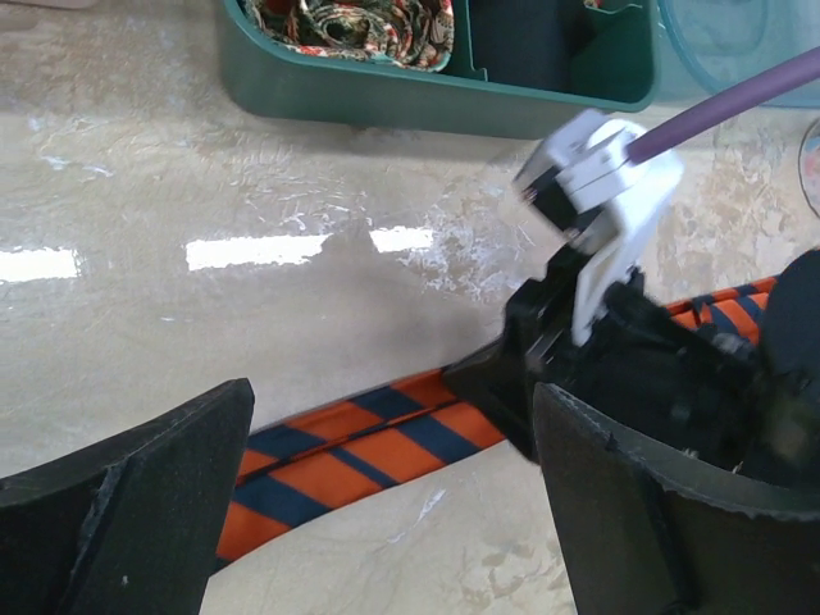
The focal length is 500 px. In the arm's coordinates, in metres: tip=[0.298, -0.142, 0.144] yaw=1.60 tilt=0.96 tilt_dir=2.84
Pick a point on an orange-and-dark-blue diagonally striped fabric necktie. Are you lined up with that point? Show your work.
Orange-and-dark-blue diagonally striped fabric necktie: pixel (379, 438)
Where the gripper would land if lowered vertically: (293, 367)
Offset right in the image ≈ 0.049 m
Offset up in the image ≈ -0.041 m
Image right, in the arm's axes = (cos(yaw), sin(yaw)) = (cos(1.60), sin(1.60)) = (-0.029, 1.000)
Image up, in the arm's axes = (-sin(yaw), cos(yaw)) = (-1.000, -0.029)
Move = offset right × image right + offset up × image up = 0.049 × (-0.029, 1.000) + (-0.041) × (-1.000, -0.029) = (0.040, 0.050) m
Goal = tip + move = (0.298, -0.142) + (0.040, 0.050) = (0.338, -0.092) m
Distance to move = √(0.040² + 0.050²) = 0.064 m
Lined up (within 0.02 m)? 0.064 ≥ 0.02, so no
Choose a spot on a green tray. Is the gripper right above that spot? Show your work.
Green tray: pixel (274, 82)
Where the gripper would land if lowered vertically: (293, 367)
Offset right in the image ≈ -0.022 m
Offset up in the image ≈ 0.127 m
Image right, in the arm's axes = (cos(yaw), sin(yaw)) = (cos(1.60), sin(1.60)) = (-0.029, 1.000)
Image up, in the arm's axes = (-sin(yaw), cos(yaw)) = (-1.000, -0.029)
Move = offset right × image right + offset up × image up = -0.022 × (-0.029, 1.000) + 0.127 × (-1.000, -0.029) = (-0.126, -0.026) m
Goal = tip + move = (0.298, -0.142) + (-0.126, -0.026) = (0.172, -0.168) m
Distance to move = √((-0.126)² + (-0.026)²) = 0.129 m
Lined up (within 0.02 m)? 0.129 ≥ 0.02, so no
